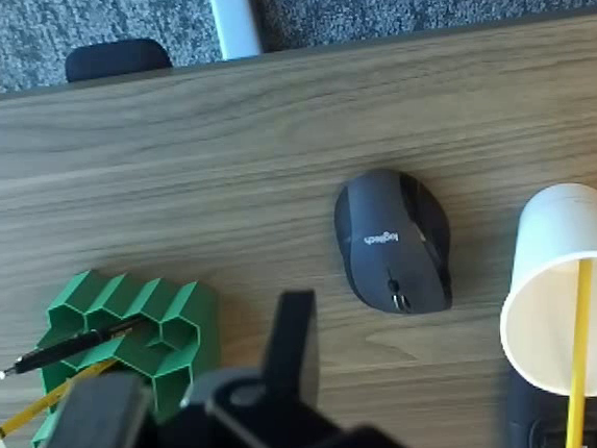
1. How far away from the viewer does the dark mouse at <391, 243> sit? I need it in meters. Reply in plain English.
The distance from the camera to the dark mouse at <391, 243> is 0.450 meters.
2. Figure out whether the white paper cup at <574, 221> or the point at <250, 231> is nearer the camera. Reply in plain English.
Between the point at <250, 231> and the white paper cup at <574, 221>, the one that comes first in depth is the white paper cup at <574, 221>.
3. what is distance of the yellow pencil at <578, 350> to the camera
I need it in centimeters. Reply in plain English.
From the lens, the yellow pencil at <578, 350> is about 39.8 centimeters away.
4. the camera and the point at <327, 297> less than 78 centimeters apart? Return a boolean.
True
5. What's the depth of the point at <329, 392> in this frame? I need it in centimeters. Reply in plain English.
The point at <329, 392> has a depth from the camera of 56.6 centimeters.
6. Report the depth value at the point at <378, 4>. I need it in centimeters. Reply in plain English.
From the lens, the point at <378, 4> is about 119.1 centimeters away.
